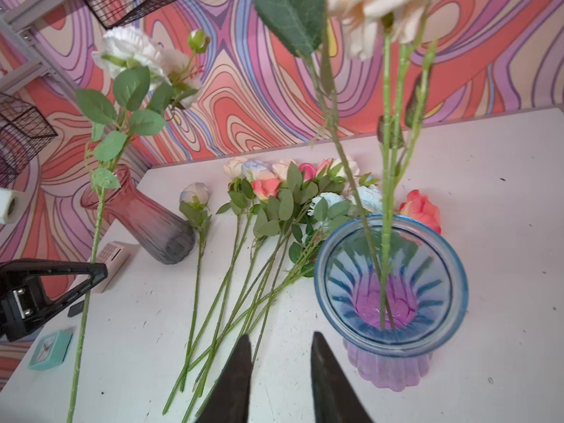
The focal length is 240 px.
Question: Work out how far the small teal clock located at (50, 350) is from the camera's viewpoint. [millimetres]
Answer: 488 millimeters.

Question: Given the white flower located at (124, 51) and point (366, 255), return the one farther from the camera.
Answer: The white flower located at (124, 51).

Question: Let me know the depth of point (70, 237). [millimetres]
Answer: 695 millimeters.

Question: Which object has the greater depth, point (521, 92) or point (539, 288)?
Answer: Point (521, 92).

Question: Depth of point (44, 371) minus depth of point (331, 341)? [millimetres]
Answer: 139 millimeters.

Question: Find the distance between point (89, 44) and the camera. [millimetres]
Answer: 595 millimeters.

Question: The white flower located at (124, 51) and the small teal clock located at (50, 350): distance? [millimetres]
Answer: 592 millimeters.

